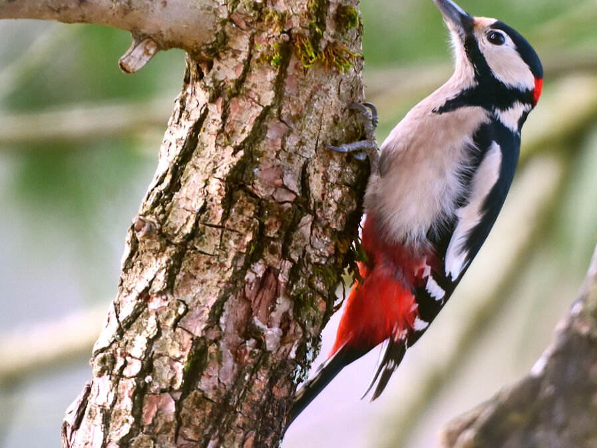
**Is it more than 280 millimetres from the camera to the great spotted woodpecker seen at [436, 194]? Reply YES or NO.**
YES

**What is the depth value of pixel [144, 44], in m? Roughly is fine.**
roughly 0.34 metres

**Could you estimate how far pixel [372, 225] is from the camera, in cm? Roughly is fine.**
roughly 43 centimetres

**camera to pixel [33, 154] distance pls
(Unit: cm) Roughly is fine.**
roughly 51 centimetres

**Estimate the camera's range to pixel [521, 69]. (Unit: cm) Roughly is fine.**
roughly 46 centimetres

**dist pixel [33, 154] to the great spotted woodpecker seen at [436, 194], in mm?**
roughly 213 millimetres

